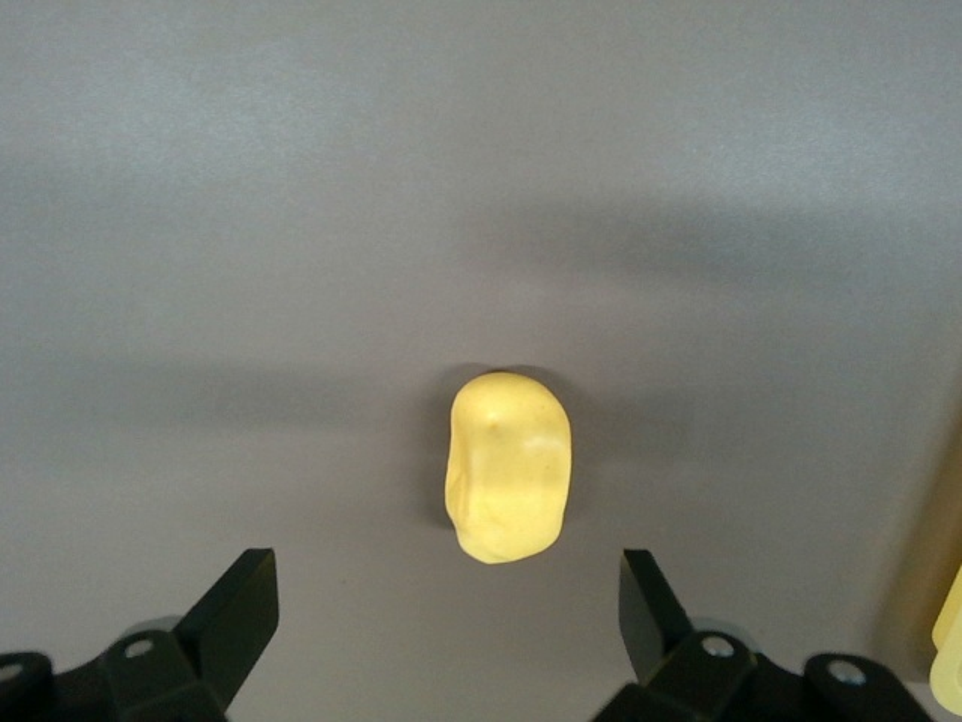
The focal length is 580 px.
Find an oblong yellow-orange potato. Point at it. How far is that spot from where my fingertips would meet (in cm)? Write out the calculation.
Where the fingertips would meet: at (448, 587), depth ~ 16.4 cm
Oblong yellow-orange potato: at (508, 459), depth ~ 25.1 cm
Ahead = object depth - fingertip depth = 25.1 - 16.4 = 8.7 cm
Right of the fingertips ~ 2.0 cm
Down from the fingertips ~ -2.3 cm
Straight-line distance = sqrt(ahead**2 + right**2 + down**2) = sqrt(8.7**2 + 2.0**2 + (-2.3)**2) = 9.2 cm
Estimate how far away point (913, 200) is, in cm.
26.2
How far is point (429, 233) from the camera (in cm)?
26.8
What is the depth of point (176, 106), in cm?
25.1
